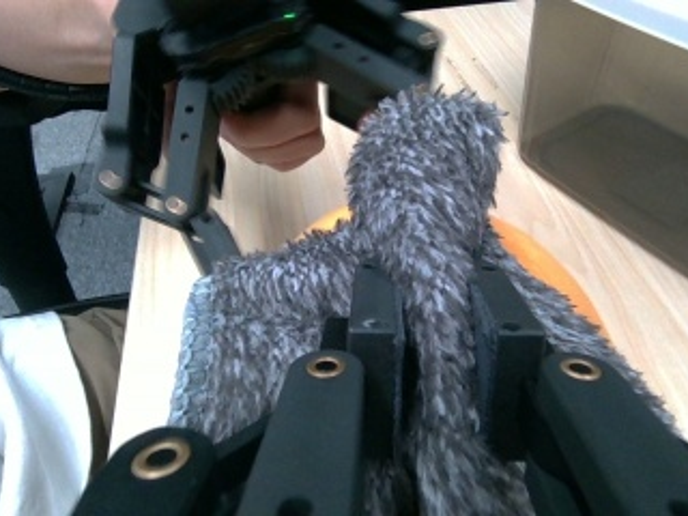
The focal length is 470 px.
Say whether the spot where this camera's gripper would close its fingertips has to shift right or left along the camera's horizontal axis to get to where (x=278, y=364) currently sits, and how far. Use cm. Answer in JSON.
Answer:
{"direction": "left", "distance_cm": 2.9}

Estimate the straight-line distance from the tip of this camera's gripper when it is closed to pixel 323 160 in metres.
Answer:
0.246

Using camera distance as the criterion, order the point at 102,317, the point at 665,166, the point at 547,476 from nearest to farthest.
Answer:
the point at 547,476, the point at 665,166, the point at 102,317

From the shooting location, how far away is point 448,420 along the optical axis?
0.074m

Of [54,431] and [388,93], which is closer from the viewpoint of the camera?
[388,93]

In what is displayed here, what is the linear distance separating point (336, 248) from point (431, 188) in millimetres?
23

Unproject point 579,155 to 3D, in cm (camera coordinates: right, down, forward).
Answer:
(16.8, -7.3, 32.1)

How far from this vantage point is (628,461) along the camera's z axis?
49 millimetres

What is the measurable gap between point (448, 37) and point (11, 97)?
0.369m

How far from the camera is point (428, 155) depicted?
0.321 ft

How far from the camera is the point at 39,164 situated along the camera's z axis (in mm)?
1504

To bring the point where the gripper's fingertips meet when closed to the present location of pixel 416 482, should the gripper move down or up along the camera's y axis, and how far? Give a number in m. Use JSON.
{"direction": "down", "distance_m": 0.029}

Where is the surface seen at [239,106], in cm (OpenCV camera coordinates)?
(-4.2, -6.2, 19.5)

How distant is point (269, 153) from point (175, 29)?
0.063 metres

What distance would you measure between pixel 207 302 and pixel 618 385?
77mm

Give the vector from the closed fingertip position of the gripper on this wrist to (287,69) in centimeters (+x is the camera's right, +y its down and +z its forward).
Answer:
(-3.8, -7.5, 6.0)

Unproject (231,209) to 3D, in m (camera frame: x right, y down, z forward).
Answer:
(-0.074, -0.032, 0.315)

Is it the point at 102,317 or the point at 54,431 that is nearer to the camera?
the point at 54,431

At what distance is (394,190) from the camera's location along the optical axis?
93mm

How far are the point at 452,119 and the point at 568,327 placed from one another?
0.182 ft

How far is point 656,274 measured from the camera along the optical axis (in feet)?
0.843

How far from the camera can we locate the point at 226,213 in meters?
0.312

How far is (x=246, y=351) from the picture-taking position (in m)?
0.088

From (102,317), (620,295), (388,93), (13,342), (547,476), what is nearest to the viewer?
(547,476)

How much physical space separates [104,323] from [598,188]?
0.372 m

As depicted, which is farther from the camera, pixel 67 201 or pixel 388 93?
pixel 67 201

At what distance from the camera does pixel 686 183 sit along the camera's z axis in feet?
0.893
